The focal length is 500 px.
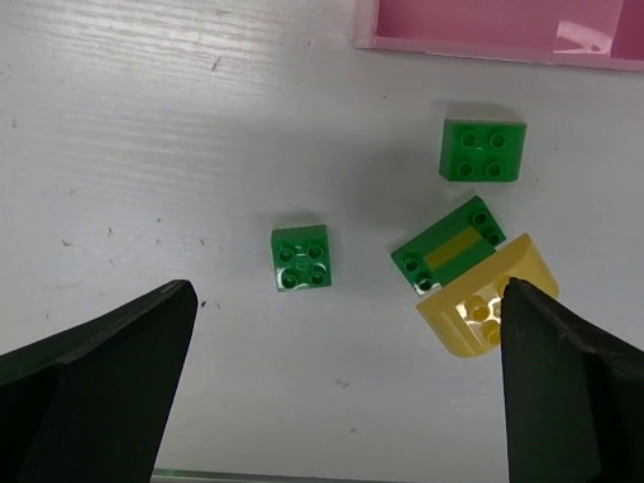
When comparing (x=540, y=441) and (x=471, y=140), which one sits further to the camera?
(x=471, y=140)

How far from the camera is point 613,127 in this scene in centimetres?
28.2

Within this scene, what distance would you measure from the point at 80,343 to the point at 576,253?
299 millimetres

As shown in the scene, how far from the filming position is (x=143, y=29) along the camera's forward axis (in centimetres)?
25.2

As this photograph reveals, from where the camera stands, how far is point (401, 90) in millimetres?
269

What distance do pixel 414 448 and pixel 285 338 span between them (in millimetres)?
132

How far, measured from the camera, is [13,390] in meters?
0.072

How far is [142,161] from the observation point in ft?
0.903

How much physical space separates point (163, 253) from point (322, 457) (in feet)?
0.602

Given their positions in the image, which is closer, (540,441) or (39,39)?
(540,441)

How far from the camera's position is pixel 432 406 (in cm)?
34.5

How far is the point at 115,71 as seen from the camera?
0.848 ft

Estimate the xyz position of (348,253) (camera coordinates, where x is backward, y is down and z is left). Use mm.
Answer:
(-301, 7, -16)

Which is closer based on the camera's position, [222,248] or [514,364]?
[514,364]

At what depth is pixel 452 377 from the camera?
1.106ft

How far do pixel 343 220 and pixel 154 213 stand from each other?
10.8 centimetres

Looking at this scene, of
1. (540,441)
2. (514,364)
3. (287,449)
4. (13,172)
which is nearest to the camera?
(540,441)

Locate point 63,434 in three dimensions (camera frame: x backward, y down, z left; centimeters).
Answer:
(-8.6, 3.3, 4.4)

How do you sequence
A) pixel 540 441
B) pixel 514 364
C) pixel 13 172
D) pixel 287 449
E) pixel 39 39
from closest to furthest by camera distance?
pixel 540 441 < pixel 514 364 < pixel 39 39 < pixel 13 172 < pixel 287 449

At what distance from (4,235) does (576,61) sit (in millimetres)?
327

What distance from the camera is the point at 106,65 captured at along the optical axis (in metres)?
0.257

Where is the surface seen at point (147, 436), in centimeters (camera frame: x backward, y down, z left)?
(-12.0, 4.7, 4.1)
